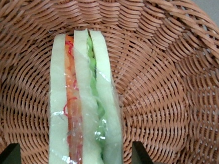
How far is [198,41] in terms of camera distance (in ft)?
0.540

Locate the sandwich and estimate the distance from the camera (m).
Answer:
(83, 125), 0.130 m

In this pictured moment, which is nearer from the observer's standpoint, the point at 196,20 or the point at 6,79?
the point at 196,20

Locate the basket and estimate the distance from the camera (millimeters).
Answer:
[181, 61], 196 millimeters

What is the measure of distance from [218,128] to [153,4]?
0.441 ft

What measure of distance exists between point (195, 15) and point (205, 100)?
0.085m

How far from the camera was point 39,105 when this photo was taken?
213 mm

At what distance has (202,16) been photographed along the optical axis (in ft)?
0.513

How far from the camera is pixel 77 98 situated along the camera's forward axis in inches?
5.54

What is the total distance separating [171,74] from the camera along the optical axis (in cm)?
20.7

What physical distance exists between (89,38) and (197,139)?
6.27 inches

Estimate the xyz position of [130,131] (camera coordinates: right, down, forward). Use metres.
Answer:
(0.024, 0.056, 0.220)

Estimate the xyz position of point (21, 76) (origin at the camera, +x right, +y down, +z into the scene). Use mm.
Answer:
(-96, -6, 207)

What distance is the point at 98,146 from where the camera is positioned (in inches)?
4.88

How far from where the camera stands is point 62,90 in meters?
0.145

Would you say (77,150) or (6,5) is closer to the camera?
(77,150)

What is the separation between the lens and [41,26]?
190mm

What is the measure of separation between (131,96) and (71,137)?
10.1 cm

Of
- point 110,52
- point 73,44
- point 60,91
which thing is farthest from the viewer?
point 110,52
